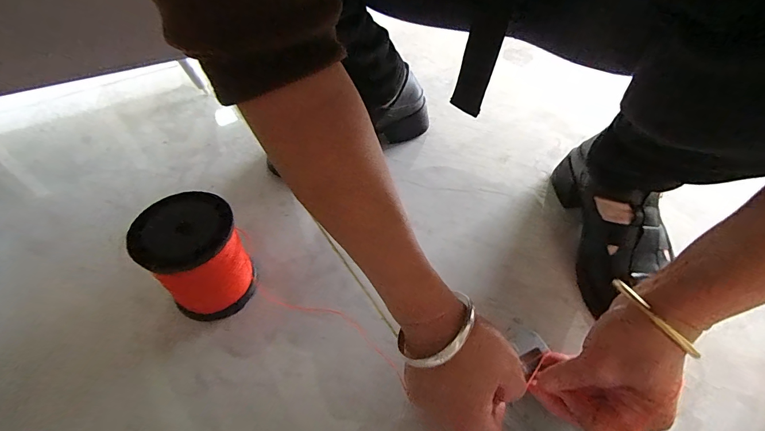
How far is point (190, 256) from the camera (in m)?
0.320
